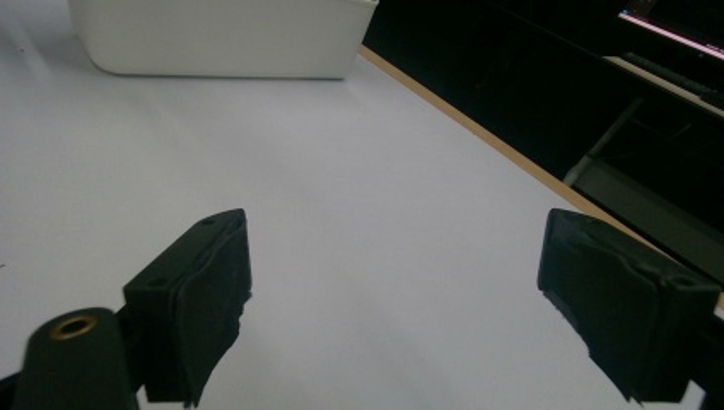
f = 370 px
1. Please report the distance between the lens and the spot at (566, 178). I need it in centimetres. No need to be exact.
It's roughly 163 centimetres from the lens.
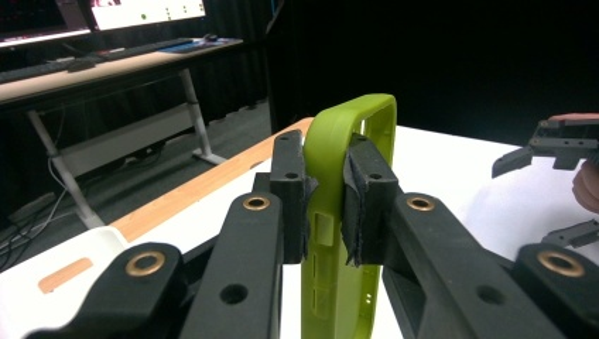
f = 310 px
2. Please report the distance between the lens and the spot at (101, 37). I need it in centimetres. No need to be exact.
It's roughly 154 centimetres from the lens.
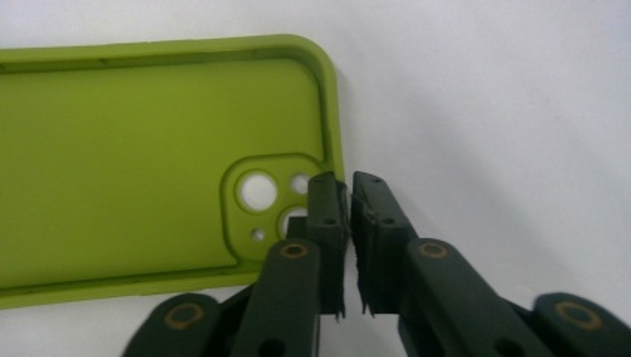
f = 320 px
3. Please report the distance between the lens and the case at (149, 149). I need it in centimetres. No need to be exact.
It's roughly 9 centimetres from the lens.
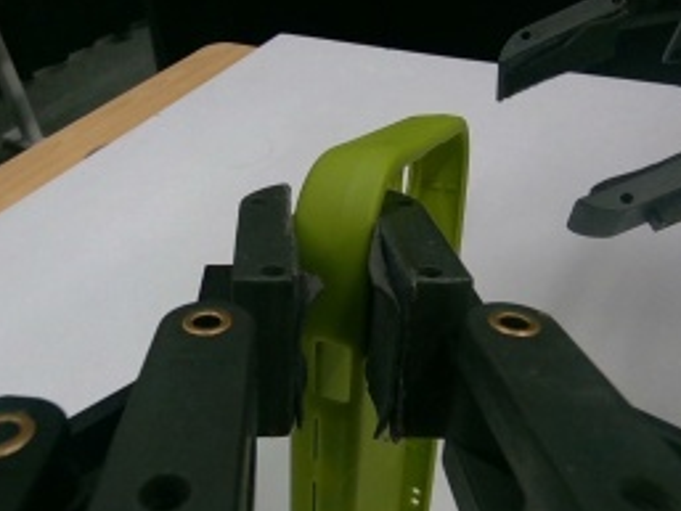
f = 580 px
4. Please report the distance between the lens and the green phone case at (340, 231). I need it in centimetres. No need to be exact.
It's roughly 10 centimetres from the lens.
